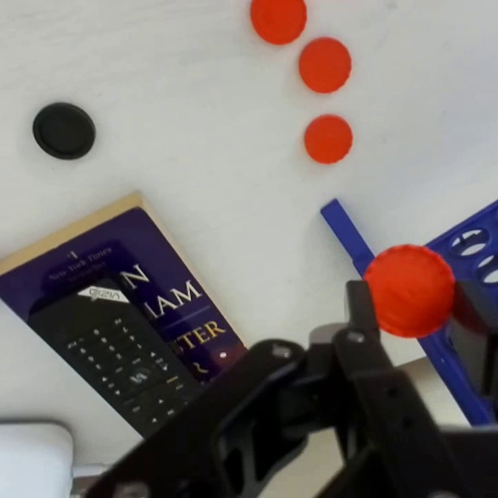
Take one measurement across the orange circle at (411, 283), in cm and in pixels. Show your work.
Real span: about 3.1 cm
Edge pixels: (399, 245), (427, 335)
Span in the image = sqrt((427 - 399)^2 + (335 - 245)^2) = 94 px
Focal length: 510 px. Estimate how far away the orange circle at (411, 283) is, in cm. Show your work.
Distance = focal length * real span / span in the image = 510 * 3.1 / 94 = 16.8 cm
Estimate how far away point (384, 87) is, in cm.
32.0
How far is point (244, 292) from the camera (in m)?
0.369
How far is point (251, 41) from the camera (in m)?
0.289
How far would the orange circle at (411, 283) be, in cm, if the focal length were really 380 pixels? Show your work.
Distance = focal length * real span / span in the image = 380 * 3.1 / 94 = 12.5 cm
